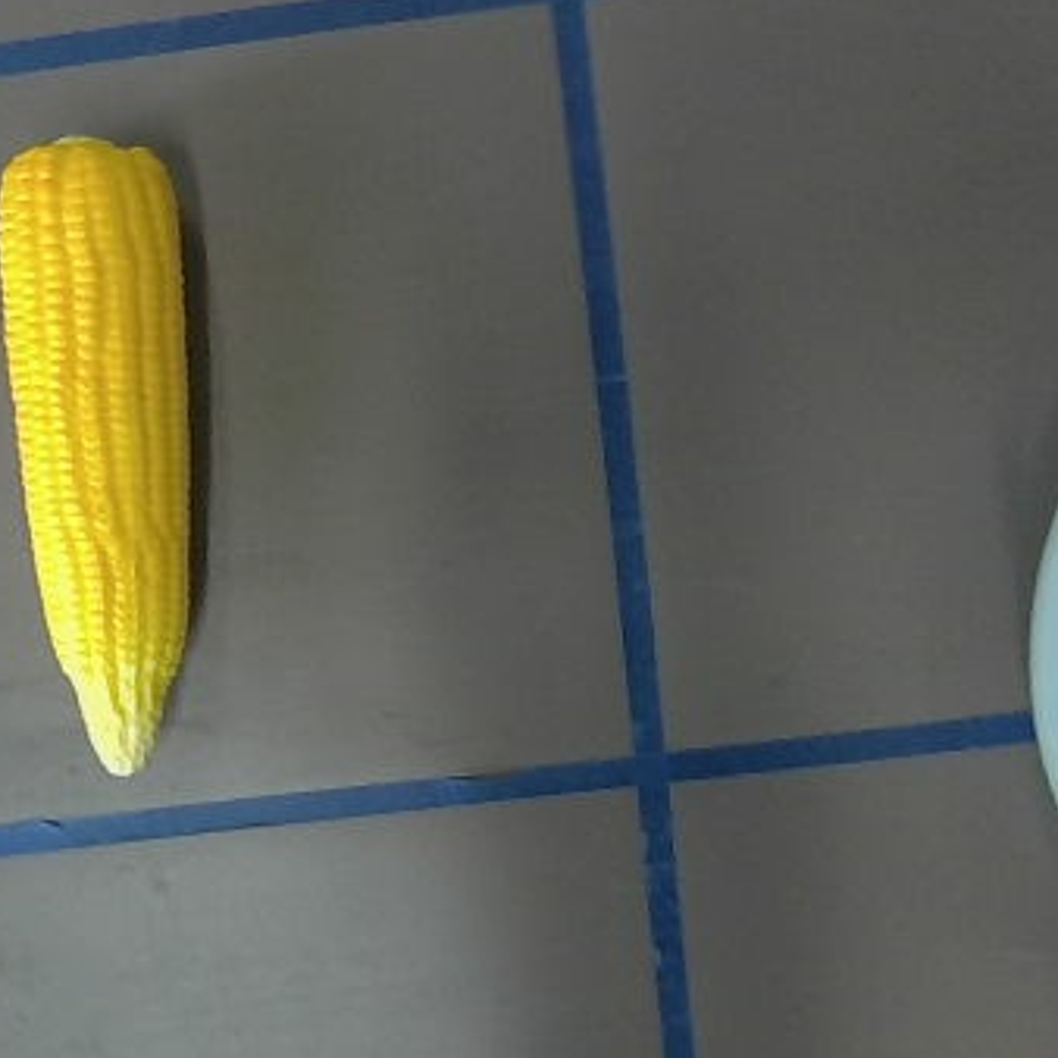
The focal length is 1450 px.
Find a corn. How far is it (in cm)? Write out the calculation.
Pixel: (92, 273)
Edges: (80, 138), (129, 771)
Size in the image = sqrt((129 - 80)**2 + (771 - 138)**2) = 635 px
True size ~ 18.2 cm
Distance = focal length * true size / size in the image = 1450 * 18.2 / 635 = 41.6 cm
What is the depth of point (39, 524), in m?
0.416
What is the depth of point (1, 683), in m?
0.456
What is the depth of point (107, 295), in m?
0.399
